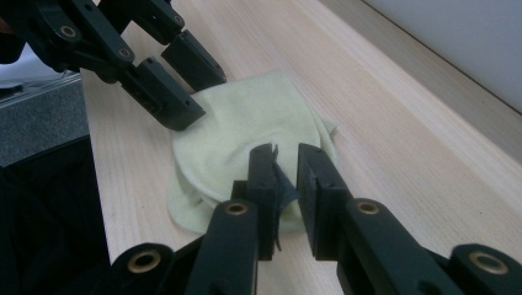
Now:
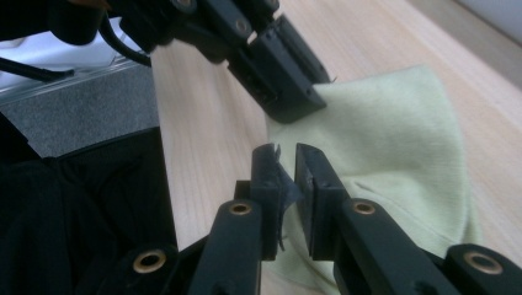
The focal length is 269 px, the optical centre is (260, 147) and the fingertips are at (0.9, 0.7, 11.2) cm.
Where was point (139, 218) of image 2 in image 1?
[85, 208]
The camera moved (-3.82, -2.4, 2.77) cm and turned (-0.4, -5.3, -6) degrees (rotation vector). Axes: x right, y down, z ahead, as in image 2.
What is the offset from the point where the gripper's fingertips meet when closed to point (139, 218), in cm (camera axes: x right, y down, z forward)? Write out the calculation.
Same point in image 1: (85, 208)
Lens distortion: small
With the camera's turn undone = (85, 208) rotated by (0.4, 5.3, 6) degrees = (114, 186)
Shift in y = 186 - 218 = -32 px
Pixels from centre = 186 - 147 = 39 px
Depth = (focal length × move down - pixels from centre × move ahead) / shift = (269 × (-2.4) - 39 × 2.77) / (-32) = (-645.6 - 108.03) / (-32) = -753.63 / (-32) = 23.6 cm
Right of the camera = (x - centre x) × depth / focal length = (139 - 260) × 23.6 / 269 = -10.6 cm
Down from the camera = (y - centre y) × depth / focal length = (218 - 147) × 23.6 / 269 = 6.2 cm
From the fingertips = (right, down, depth) - fingertips = (-10.6, 6.2, 23.6) - (0.9, 0.7, 11.2) = (-11.5, 5.5, 12.4) cm
Would closing now pinch that exact spot? no
